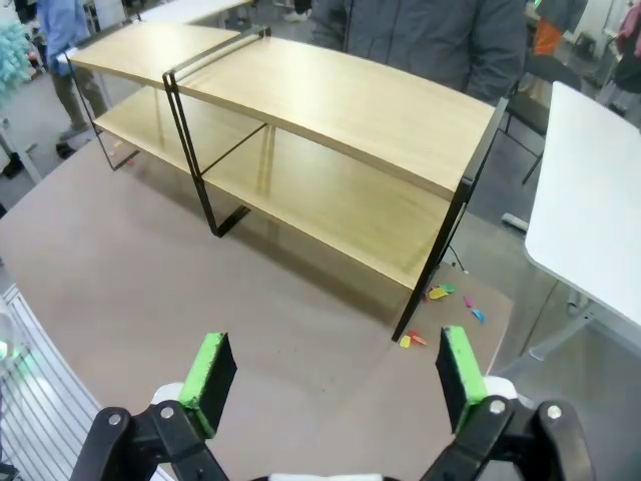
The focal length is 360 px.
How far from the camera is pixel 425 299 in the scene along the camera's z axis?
64.0 centimetres

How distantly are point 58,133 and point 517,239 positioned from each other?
3.096 meters

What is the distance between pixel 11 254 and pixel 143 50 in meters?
0.612

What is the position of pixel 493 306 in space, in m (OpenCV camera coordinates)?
(0.327, 0.111, 0.629)

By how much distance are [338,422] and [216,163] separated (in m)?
0.475

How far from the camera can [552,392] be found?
1.157m

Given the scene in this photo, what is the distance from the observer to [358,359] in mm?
571

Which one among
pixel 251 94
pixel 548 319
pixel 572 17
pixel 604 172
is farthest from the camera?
pixel 572 17

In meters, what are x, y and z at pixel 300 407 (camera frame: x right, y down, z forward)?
(-0.031, 0.247, 0.522)

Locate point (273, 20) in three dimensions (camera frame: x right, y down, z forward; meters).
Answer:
(-0.482, -2.313, 3.169)

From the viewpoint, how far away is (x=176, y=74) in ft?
1.440

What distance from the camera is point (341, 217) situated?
535mm

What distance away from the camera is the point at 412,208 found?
54.6 centimetres

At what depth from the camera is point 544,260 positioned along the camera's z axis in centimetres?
63.0

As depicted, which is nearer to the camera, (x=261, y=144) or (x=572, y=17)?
(x=261, y=144)

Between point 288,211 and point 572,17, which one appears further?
point 572,17

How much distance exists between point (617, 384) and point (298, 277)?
1549mm

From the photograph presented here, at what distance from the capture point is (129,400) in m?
0.511

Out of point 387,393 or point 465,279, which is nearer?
point 387,393

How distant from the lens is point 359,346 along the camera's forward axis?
0.586m

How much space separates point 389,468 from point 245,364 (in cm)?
28.2

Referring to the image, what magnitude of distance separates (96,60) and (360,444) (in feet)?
2.703

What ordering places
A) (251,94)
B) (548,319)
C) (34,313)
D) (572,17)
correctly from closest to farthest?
(251,94) < (34,313) < (548,319) < (572,17)
